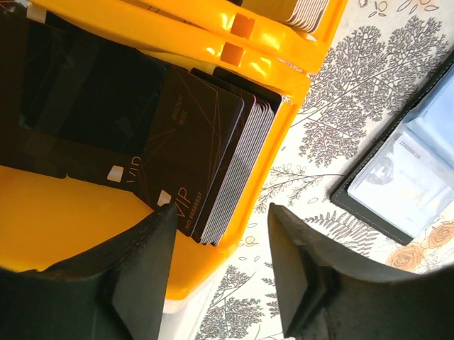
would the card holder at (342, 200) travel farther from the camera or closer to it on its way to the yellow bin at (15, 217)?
closer
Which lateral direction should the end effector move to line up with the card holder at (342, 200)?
right
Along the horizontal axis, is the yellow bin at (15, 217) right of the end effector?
No.
